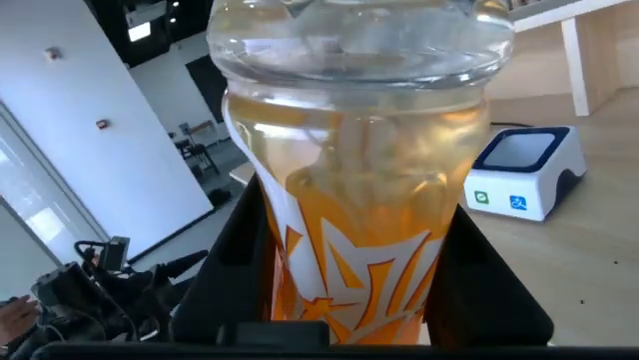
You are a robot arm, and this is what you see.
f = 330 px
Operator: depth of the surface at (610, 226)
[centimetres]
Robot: 29
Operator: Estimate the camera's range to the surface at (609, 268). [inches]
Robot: 10
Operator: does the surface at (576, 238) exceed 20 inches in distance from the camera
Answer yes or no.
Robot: No.
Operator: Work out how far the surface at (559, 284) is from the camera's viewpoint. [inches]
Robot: 10
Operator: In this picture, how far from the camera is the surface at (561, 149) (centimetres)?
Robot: 33
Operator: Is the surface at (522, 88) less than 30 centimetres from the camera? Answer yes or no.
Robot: No.
